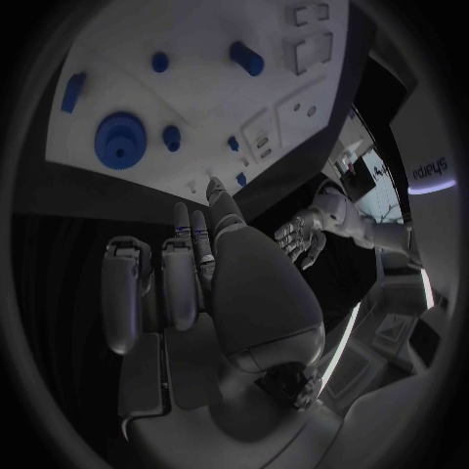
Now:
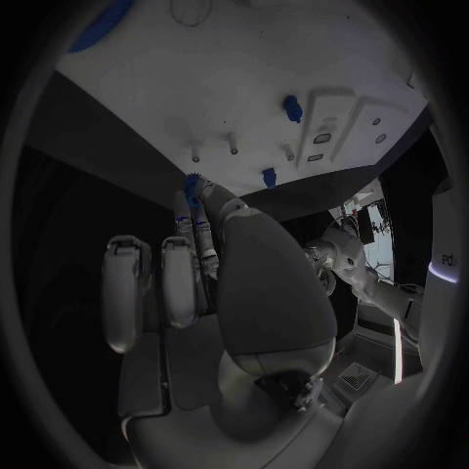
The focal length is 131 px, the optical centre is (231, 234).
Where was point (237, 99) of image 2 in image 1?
[204, 155]
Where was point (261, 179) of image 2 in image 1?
[237, 182]
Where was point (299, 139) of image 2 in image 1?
[247, 151]
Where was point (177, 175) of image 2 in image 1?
[185, 202]
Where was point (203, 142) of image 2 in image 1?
[195, 180]
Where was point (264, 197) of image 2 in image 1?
[248, 191]
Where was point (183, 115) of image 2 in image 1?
[181, 174]
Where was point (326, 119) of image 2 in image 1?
[257, 133]
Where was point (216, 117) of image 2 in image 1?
[197, 167]
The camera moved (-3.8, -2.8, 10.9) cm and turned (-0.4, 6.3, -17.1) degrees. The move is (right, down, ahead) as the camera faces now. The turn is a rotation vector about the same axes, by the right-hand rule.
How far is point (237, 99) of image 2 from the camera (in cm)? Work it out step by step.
In image 1: (204, 155)
Lens distortion: too large to triangulate
Depth by eye ≈ 8.8 cm
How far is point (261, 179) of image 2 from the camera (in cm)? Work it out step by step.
In image 1: (237, 182)
Lens distortion: too large to triangulate
Depth by eye ≈ 21.8 cm
